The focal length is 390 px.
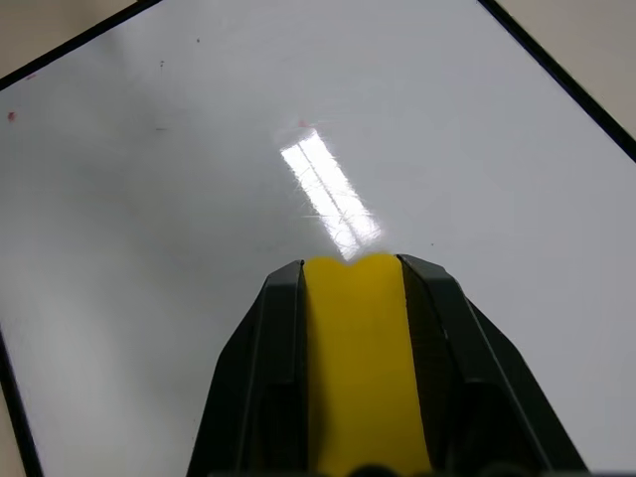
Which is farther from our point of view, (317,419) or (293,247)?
(293,247)

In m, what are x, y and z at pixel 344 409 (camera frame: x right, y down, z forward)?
(0.006, 0.036, 0.081)

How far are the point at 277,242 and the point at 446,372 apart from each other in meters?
0.07

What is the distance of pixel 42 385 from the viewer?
0.11 metres

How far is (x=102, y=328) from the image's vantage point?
0.12 meters

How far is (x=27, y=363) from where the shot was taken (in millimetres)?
114

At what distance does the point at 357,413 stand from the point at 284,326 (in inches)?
1.04

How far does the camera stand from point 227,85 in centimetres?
13.8

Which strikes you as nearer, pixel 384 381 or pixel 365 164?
pixel 384 381

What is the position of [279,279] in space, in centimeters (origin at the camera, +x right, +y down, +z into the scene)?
(-0.8, 0.9, 8.9)

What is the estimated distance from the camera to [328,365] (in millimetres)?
84

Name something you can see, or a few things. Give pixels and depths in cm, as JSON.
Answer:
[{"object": "yellow eraser", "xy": [352, 358], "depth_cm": 8.4}]

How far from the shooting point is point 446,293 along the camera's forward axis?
7.8 cm

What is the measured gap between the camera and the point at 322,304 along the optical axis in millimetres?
90

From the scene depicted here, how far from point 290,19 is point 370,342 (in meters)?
0.12

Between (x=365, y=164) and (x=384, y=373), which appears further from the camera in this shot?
(x=365, y=164)

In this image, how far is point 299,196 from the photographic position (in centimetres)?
12.5

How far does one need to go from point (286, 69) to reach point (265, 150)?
0.03m
